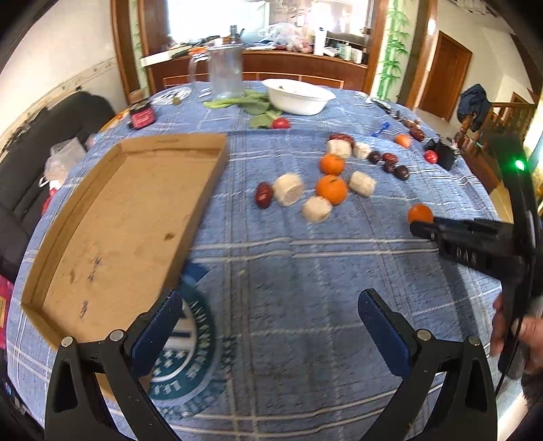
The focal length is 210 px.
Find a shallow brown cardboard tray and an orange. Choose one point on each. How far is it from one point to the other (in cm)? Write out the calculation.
Shallow brown cardboard tray: at (117, 242), depth: about 18.8 cm
Orange: at (331, 187), depth: about 21.9 cm
Offset in the image plane: about 24.6 cm
Depth offset = 21.9 - 18.8 = 3.1 cm
Total distance = sqrt(offset in the image plane^2 + depth offset^2) = sqrt(24.6^2 + 3.1^2) = 24.8 cm
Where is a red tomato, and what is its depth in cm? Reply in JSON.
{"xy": [280, 123], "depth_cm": 31.1}
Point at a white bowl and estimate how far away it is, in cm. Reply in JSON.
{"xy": [289, 95], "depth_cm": 33.0}
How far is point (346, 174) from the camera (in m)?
0.273
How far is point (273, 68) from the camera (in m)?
0.748
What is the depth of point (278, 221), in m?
0.217
